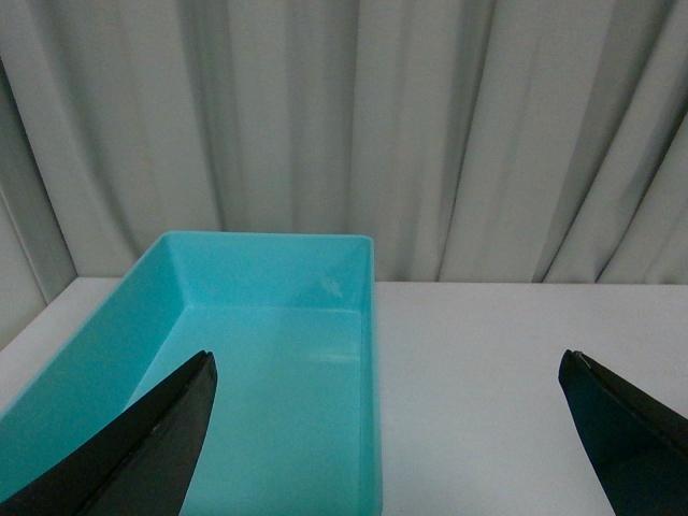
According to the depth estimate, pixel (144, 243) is 55.6 cm from the camera.
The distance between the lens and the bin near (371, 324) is 35.5 cm.
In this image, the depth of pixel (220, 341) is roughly 47.5 cm.
